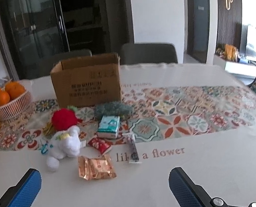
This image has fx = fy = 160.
Q: Find the real distance, not the image one, between the open cardboard box located at (x=87, y=84) and the tissue pack located at (x=108, y=126). Measure in centimetres. Digits only.
A: 16.7
Q: Find the real distance, not the image one, between the teal fluffy cloth located at (x=113, y=109) and the dark sachet located at (x=132, y=149). Measure in centimetres. Digits only.
A: 16.4
Q: Find the real distance, not the image one, between the red knitted ball located at (x=64, y=119) and the spot at pixel (x=117, y=110). Measure in centimetres. Digits only.
A: 16.2
Q: Find the real distance, not the image one, between the spot at pixel (x=4, y=41) and the spot at pixel (x=98, y=28). Measure in centimetres. Digits only.
A: 118.8
